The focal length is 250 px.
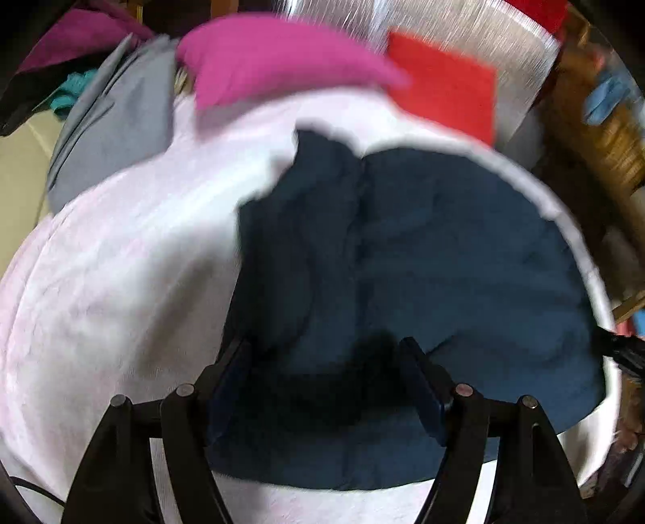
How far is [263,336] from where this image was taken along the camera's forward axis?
0.130m

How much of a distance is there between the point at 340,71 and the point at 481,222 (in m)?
0.370

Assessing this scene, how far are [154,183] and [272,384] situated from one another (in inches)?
12.68

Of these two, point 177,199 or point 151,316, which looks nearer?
point 151,316

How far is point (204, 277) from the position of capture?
0.203 metres

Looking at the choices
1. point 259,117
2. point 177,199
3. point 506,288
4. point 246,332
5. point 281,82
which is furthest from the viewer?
point 259,117

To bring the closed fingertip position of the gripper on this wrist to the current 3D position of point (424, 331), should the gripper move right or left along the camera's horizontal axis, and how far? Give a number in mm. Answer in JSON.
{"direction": "right", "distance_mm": 60}

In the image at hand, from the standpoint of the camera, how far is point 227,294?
7.84 inches

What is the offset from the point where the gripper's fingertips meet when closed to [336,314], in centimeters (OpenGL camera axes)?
(0.8, 1.3, -0.6)

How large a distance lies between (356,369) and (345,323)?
2.6 cm

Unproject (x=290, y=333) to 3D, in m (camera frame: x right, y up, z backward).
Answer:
(-0.017, -0.031, -0.131)

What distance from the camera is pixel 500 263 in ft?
0.552

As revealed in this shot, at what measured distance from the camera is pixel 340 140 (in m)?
0.241

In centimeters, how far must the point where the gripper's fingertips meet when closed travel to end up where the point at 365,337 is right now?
2.4

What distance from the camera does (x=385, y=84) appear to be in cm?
39.6

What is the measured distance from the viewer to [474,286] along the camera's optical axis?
0.506 ft

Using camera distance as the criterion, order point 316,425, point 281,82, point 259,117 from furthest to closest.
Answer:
point 259,117 > point 281,82 > point 316,425

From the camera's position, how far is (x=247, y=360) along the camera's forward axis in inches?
4.28

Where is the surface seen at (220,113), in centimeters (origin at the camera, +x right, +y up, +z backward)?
(-19.2, 30.8, -36.9)

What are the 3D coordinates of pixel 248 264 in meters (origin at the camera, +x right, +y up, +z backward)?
(-0.048, 0.007, -0.160)

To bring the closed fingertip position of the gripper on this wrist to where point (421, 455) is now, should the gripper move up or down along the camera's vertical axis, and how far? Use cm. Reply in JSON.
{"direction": "down", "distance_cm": 5.8}

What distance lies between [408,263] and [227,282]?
0.484 feet

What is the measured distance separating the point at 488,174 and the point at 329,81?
1.091ft

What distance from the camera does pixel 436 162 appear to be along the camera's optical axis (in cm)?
23.0

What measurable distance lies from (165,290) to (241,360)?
0.141m

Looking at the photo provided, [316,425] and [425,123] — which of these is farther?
[425,123]
